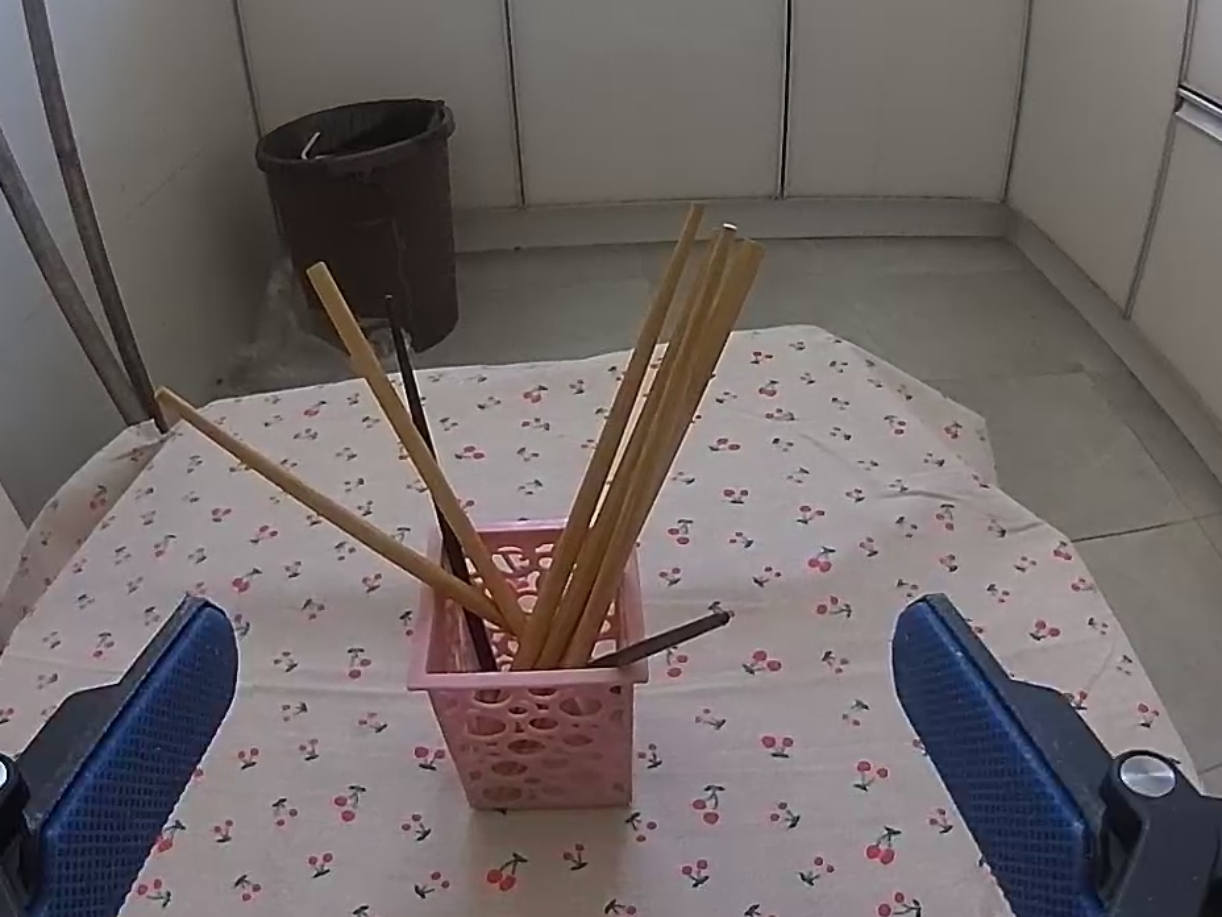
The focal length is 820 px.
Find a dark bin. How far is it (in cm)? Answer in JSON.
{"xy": [360, 178], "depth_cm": 90.3}
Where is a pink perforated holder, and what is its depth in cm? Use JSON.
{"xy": [528, 738], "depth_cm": 26.7}
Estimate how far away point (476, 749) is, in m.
0.27
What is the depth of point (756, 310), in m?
1.13
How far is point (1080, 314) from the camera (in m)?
1.07
